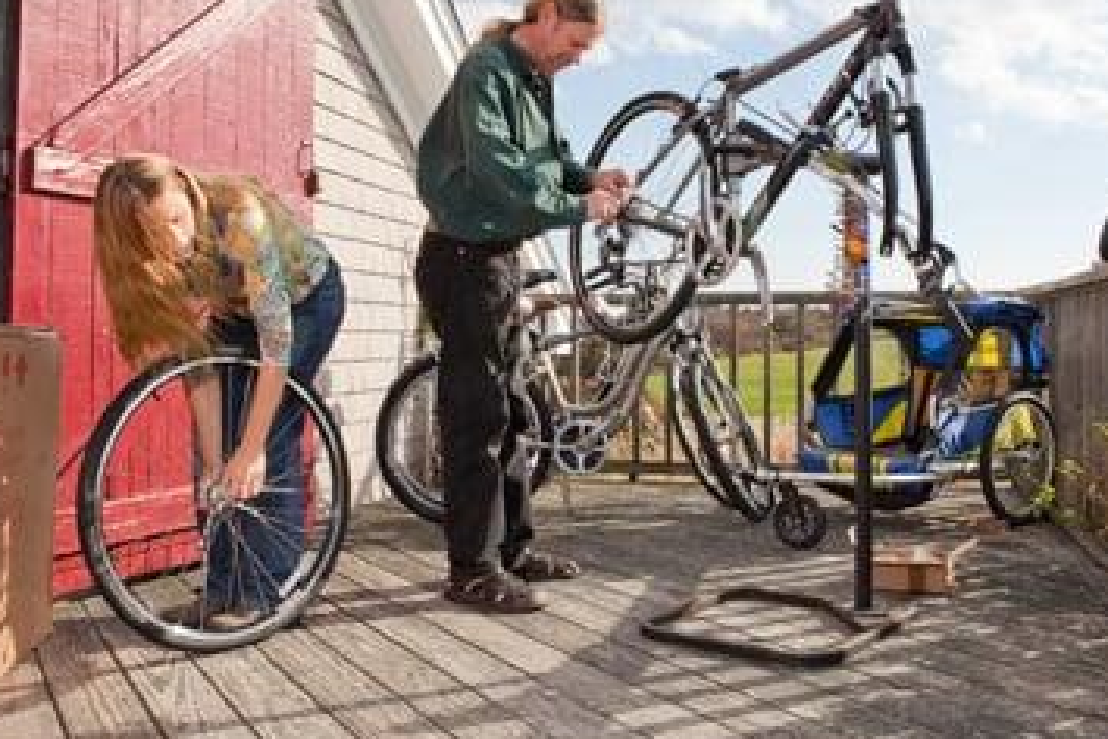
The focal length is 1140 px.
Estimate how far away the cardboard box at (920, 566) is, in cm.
315.6
